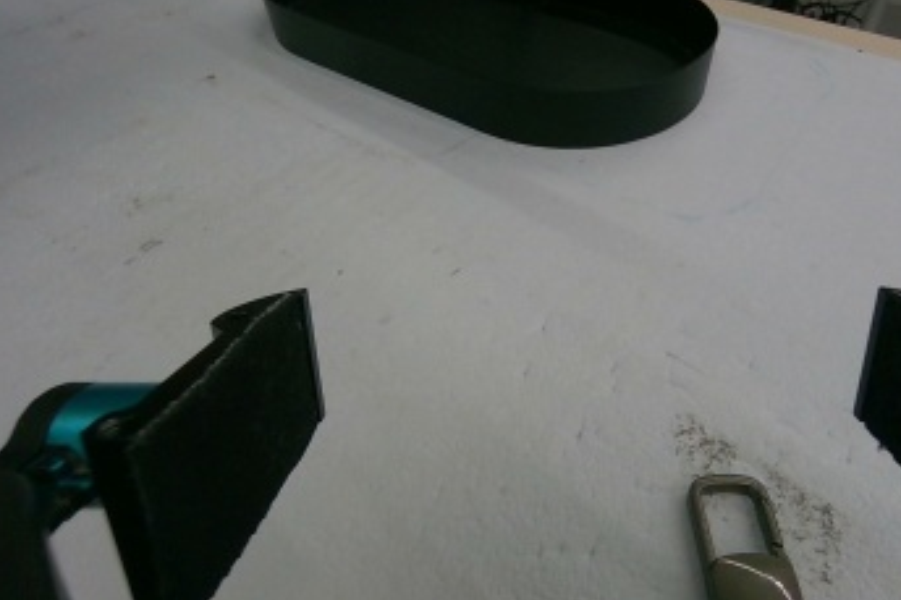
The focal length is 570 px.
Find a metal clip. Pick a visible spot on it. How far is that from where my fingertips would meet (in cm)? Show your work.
Where the fingertips would meet: pixel (570, 320), depth ≈ 11.2 cm
Metal clip: pixel (747, 577), depth ≈ 13.6 cm
Ahead = object depth − fingertip depth = 13.6 − 11.2 = 2.4 cm
Right of the fingertips ≈ 4.5 cm
Down from the fingertips ≈ 6.3 cm
Straight-line distance = √(ahead² + right² + down²) = √(2.4² + 4.5² + 6.3²) = 8.1 cm
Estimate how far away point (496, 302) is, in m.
0.20
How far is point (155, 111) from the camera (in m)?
0.30
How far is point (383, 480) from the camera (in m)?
0.16
